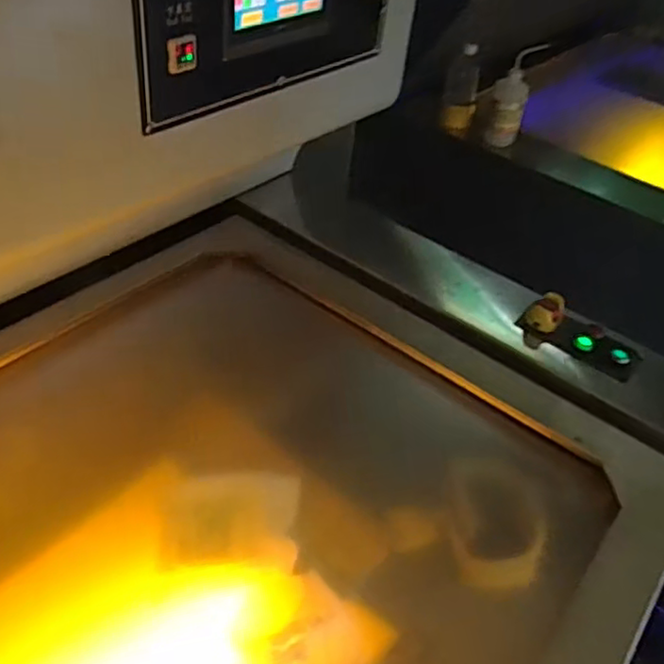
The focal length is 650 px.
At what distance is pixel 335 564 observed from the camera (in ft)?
3.009

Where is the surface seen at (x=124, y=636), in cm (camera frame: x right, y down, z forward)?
(-28.3, 41.6, 89.4)

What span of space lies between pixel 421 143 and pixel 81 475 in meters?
1.071

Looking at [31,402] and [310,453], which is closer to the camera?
[31,402]

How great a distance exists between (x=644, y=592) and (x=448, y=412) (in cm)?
39.0

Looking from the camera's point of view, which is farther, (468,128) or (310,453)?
(468,128)

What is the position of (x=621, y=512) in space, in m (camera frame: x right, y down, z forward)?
(0.354, 0.221, 0.802)

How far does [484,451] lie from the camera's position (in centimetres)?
101.2

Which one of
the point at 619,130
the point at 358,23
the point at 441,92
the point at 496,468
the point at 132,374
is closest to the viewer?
the point at 358,23

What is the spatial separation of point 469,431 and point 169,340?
52.5 cm

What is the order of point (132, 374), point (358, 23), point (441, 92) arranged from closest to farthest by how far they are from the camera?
point (358, 23) → point (132, 374) → point (441, 92)

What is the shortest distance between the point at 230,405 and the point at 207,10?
0.676 m

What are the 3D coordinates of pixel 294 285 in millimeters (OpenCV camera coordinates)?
(-65, -81, 1141)

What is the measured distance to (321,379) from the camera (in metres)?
1.154

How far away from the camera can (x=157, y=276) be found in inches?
43.44

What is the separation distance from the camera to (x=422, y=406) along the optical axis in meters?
1.072

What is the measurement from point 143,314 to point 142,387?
4.93 inches

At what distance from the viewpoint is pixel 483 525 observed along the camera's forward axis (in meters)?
0.991

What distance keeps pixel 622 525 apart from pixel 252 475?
52.3 centimetres

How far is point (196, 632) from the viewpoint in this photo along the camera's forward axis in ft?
2.927

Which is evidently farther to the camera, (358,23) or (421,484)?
(421,484)

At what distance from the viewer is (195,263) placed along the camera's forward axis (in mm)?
1128

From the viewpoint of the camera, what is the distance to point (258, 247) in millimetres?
1138
